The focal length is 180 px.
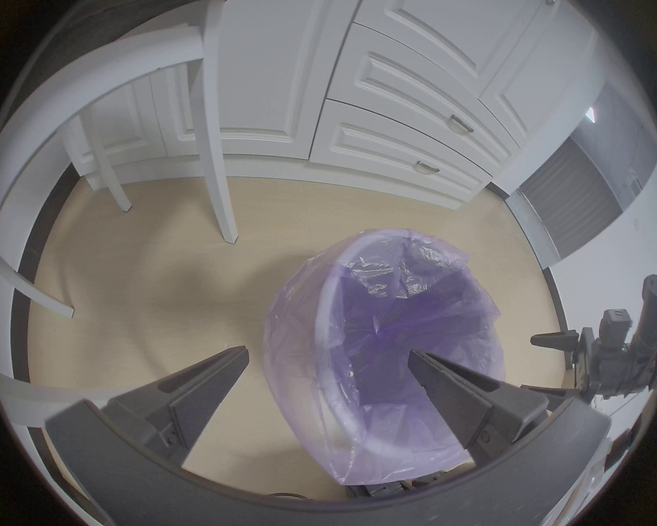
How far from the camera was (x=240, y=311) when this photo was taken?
319 mm

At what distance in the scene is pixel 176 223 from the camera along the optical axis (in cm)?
35.4

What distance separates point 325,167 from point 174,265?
1.579 ft

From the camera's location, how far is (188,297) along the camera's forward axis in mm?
297

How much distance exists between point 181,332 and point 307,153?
518mm

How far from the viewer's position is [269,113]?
0.320 m

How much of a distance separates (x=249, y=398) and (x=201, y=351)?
0.122m

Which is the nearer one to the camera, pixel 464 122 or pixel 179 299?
pixel 179 299

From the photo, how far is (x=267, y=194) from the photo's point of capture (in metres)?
0.473

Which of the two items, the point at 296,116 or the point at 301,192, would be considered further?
the point at 301,192

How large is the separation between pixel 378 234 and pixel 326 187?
0.444m

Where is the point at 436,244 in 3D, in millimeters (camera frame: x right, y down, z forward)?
(132, -23, 195)

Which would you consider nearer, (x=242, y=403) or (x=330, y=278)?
(x=330, y=278)

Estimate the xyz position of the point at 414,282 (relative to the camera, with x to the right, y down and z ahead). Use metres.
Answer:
(0.109, 0.024, 0.208)

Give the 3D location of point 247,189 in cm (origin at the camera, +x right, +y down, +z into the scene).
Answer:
(-23.2, -21.4, 46.2)

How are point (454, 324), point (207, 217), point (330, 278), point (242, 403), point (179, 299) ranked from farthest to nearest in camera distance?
point (207, 217)
point (179, 299)
point (242, 403)
point (454, 324)
point (330, 278)

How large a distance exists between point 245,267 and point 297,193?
277 millimetres

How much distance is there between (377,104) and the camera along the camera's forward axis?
32.8 cm

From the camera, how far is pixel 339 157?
46.3cm

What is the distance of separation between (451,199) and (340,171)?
55.8cm

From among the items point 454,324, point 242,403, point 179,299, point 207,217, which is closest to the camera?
point 454,324

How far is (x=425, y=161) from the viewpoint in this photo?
19.54 inches

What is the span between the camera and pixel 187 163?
379 millimetres
